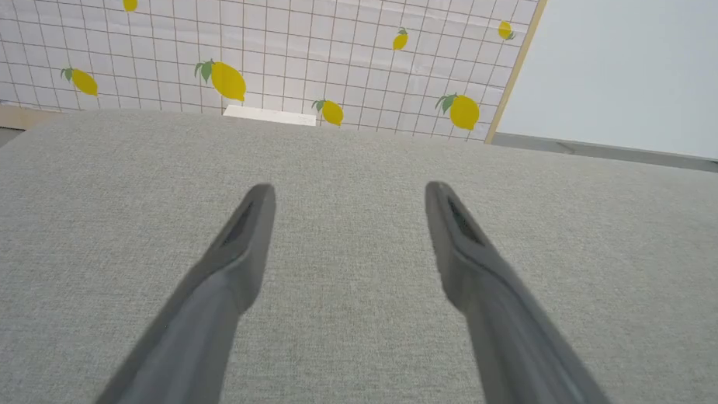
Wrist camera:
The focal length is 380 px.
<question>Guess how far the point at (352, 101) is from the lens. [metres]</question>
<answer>It's about 0.927 m away.</answer>
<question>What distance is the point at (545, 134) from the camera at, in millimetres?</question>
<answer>Maybe 1248 mm.</answer>
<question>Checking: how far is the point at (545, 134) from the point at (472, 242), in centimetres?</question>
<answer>Roughly 131.5 cm.</answer>
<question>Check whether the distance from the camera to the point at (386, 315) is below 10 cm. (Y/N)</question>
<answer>N</answer>
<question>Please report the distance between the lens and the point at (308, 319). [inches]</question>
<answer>That's 8.8 in.</answer>
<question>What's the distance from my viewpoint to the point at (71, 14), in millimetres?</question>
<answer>It's roughly 741 mm from the lens.</answer>
